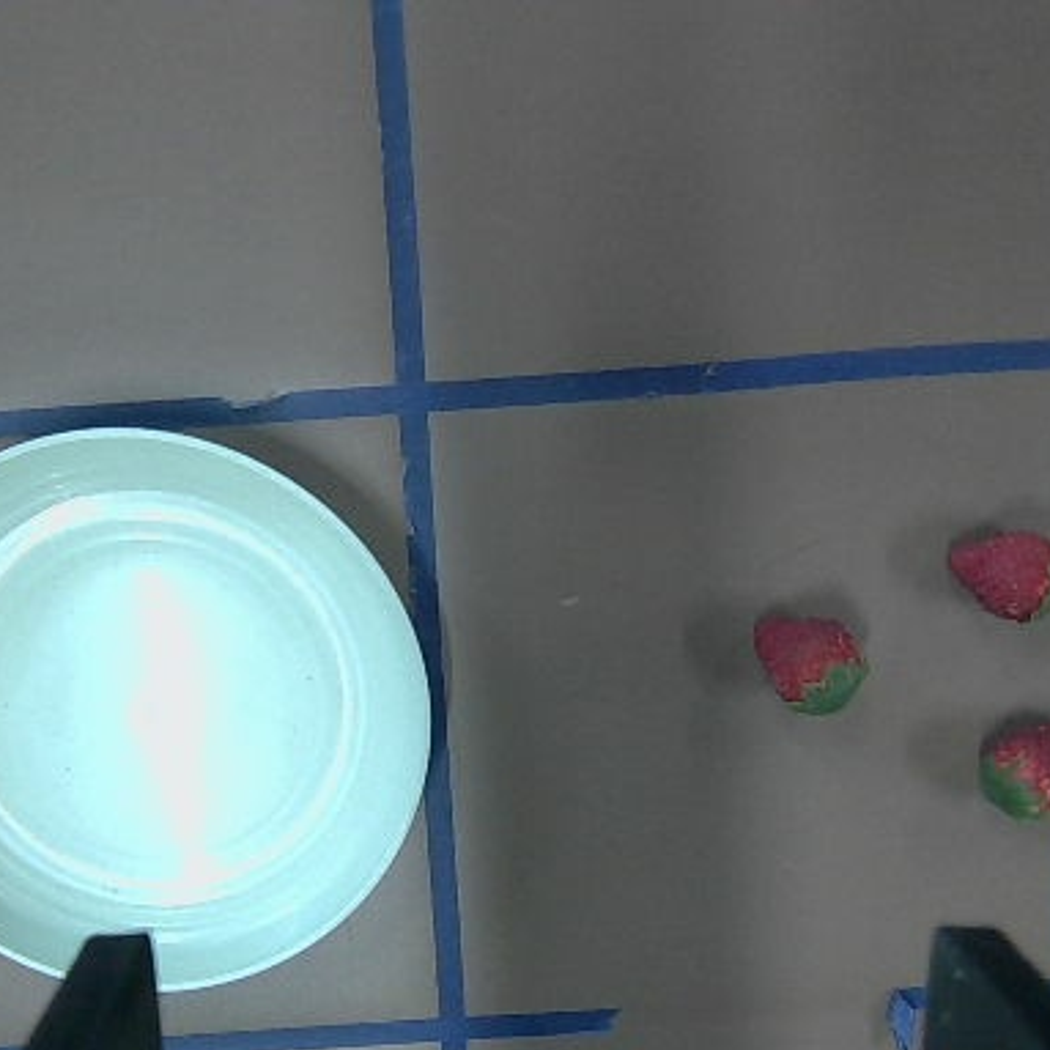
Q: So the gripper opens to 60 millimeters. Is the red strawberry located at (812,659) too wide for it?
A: no
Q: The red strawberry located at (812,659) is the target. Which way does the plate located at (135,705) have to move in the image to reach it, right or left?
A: right
